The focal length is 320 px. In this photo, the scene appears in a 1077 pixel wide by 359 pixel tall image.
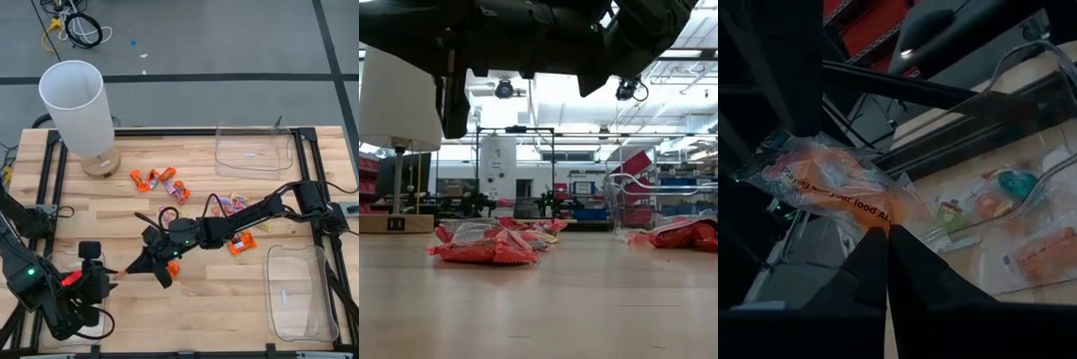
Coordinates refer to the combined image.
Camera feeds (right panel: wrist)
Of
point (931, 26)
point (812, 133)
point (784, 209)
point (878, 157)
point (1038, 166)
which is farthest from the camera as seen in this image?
point (931, 26)

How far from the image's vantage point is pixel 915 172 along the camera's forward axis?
1.448ft

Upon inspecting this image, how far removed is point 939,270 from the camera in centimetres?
7.3

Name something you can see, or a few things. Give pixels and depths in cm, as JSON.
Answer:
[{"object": "tray", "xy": [1046, 200], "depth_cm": 29.1}]

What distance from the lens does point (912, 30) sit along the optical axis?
27.24 inches

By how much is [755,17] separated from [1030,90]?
33.1cm

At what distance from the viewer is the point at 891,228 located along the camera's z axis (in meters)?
0.101

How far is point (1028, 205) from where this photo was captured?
0.979ft

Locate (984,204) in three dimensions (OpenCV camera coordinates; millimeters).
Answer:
(82, 24, 327)

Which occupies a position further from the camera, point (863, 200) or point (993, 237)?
point (993, 237)

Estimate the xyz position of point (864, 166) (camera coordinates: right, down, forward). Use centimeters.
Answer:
(-1.2, -0.5, 12.0)

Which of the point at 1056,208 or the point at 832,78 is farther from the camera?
the point at 832,78

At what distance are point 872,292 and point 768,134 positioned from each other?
9.5 cm

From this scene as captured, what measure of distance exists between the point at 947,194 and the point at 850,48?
2.321 meters

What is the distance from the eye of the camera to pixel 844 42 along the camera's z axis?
241.6cm

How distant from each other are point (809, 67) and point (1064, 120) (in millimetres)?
320

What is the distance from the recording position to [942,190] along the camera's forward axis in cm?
39.5

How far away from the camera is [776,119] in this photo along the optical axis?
0.142 meters
